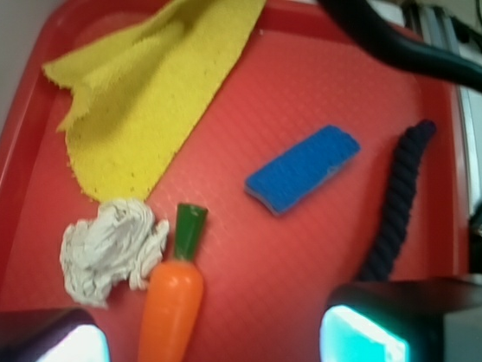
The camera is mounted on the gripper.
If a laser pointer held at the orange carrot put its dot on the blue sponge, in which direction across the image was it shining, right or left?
Right

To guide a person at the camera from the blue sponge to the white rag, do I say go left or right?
Left

